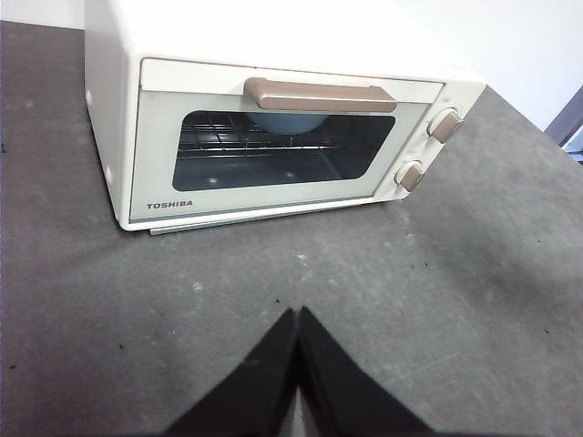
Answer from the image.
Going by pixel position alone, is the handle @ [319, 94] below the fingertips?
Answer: No.
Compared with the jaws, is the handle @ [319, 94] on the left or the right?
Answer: For the handle @ [319, 94], it's right.
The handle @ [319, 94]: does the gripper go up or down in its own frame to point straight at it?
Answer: Go up.
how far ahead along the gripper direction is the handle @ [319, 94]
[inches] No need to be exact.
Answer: About 9 in, forward only.
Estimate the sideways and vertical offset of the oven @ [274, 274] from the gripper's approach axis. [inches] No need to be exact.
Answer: Go 1 in to the left and 5 in down.
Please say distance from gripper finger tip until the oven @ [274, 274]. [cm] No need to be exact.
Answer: It's 32 cm.
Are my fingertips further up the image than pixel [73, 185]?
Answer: No.
